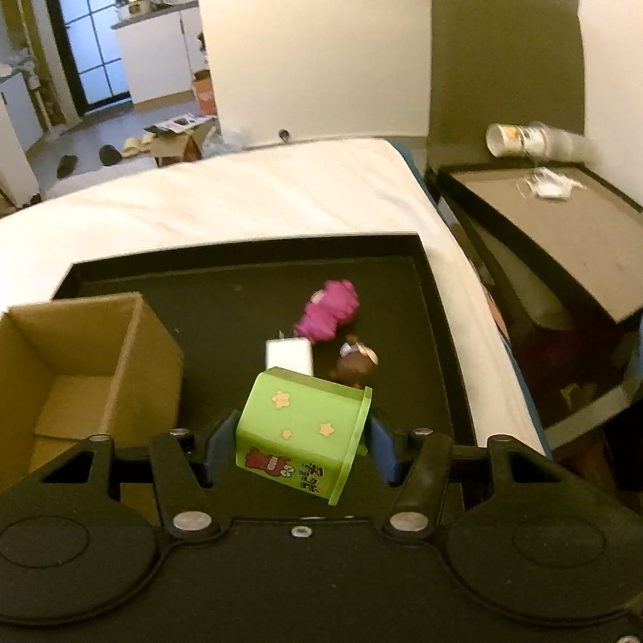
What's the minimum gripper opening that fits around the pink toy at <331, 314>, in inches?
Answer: 1.5 in
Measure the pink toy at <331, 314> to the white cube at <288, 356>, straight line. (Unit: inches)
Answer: 2.0 in
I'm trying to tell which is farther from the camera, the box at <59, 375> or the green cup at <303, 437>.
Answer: the box
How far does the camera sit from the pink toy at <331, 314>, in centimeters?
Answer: 31.2 cm
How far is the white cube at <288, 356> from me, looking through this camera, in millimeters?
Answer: 297 mm
